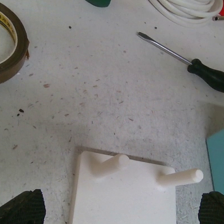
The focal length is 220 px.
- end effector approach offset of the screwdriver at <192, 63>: 29.7 cm.
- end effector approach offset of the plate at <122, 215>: 9.0 cm.
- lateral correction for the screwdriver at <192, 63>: Right.
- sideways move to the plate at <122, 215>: 0.2 cm left.
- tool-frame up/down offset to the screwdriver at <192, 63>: 1.1 cm up.
